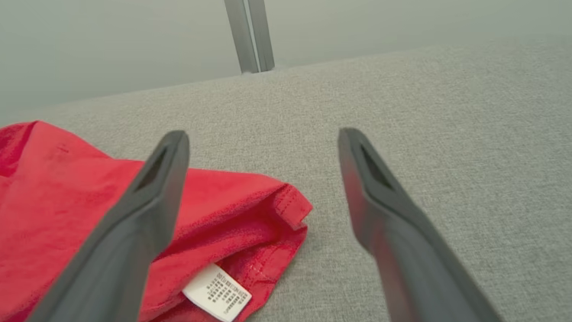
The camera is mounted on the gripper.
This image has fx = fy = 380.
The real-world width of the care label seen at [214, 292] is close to 3.0cm.
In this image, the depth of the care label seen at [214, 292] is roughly 20.6cm.
